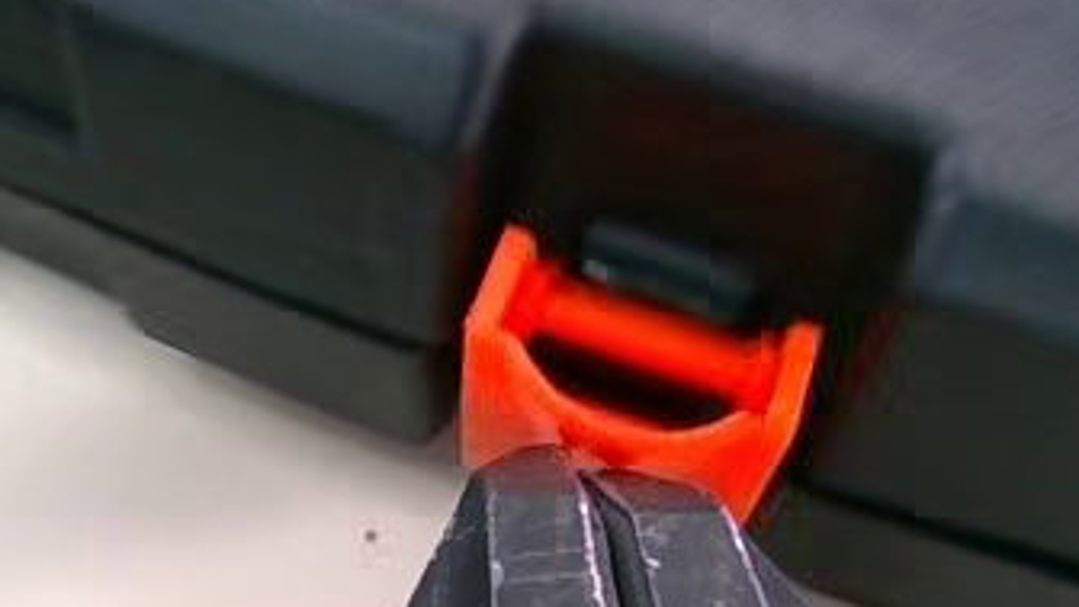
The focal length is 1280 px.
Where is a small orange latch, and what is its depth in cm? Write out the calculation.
Pixel: (537, 313)
Endpoints: (465, 337), (791, 445)
Size in the image = √((791 - 465)² + (445 - 337)²) = 343 px
Physical size ≈ 2.8 cm
Depth = focal length · physical size / size in the image = 1280 · 2.8 / 343 = 10.4 cm
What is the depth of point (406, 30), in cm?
9.8
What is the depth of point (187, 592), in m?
0.134
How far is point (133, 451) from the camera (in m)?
0.143
